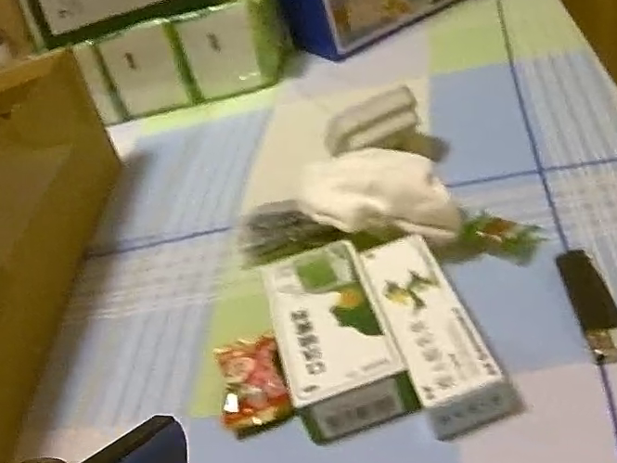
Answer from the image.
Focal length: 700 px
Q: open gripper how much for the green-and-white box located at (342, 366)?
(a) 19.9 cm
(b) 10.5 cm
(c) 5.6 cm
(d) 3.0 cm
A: (c)
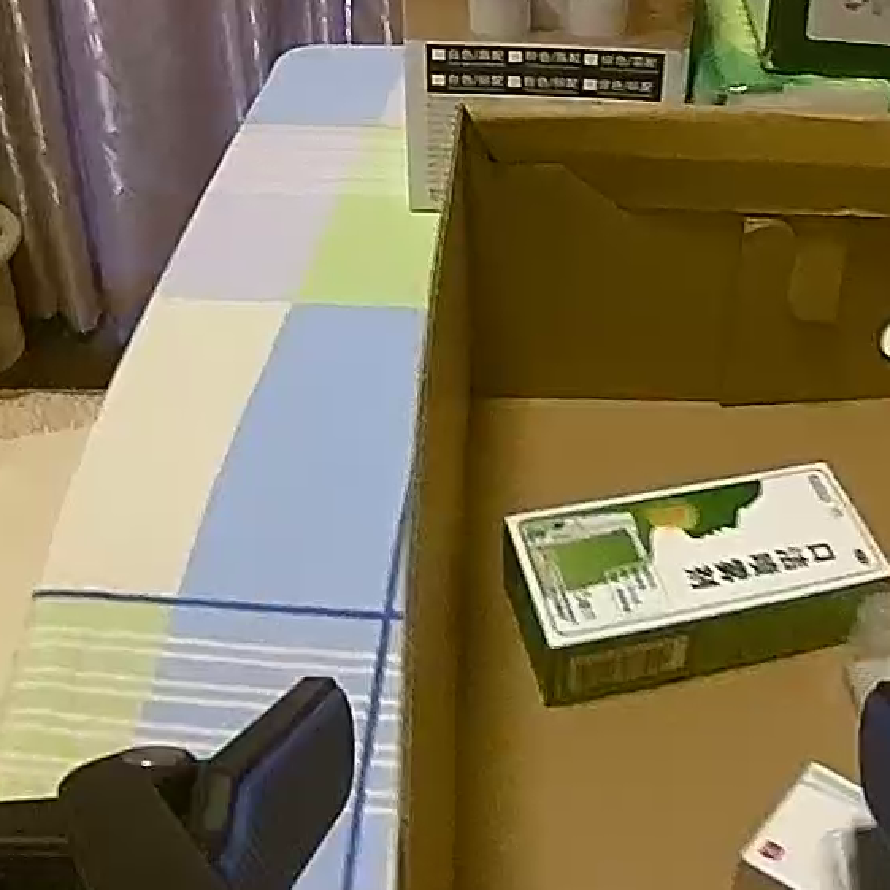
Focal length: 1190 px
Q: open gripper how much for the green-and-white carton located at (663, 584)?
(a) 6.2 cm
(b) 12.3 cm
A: (a)
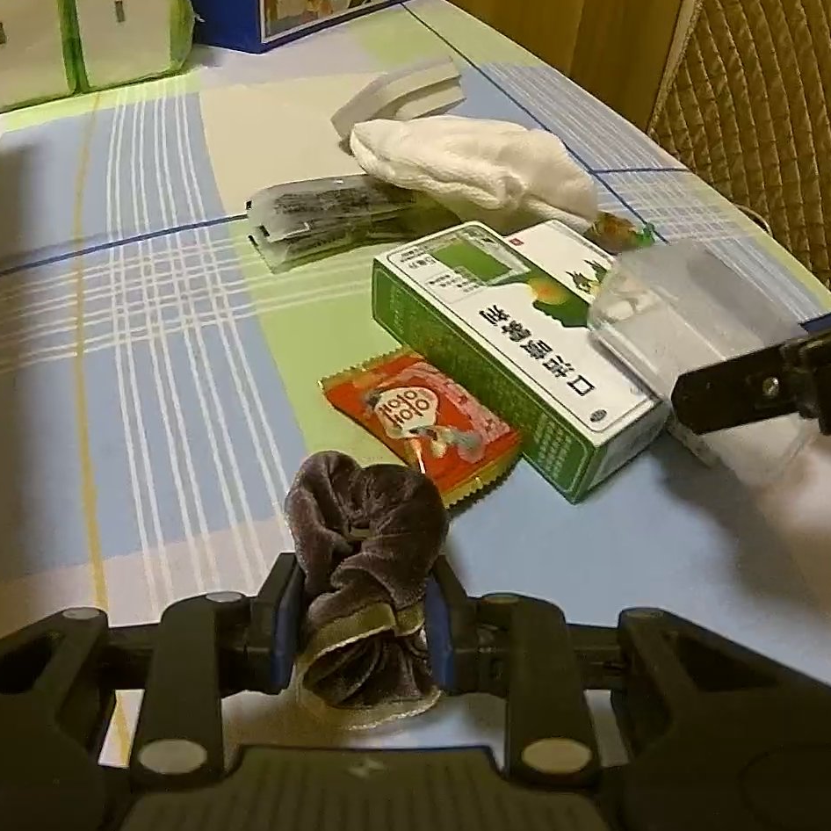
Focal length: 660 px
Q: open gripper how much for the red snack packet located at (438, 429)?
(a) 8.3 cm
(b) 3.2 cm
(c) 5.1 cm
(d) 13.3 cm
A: (b)
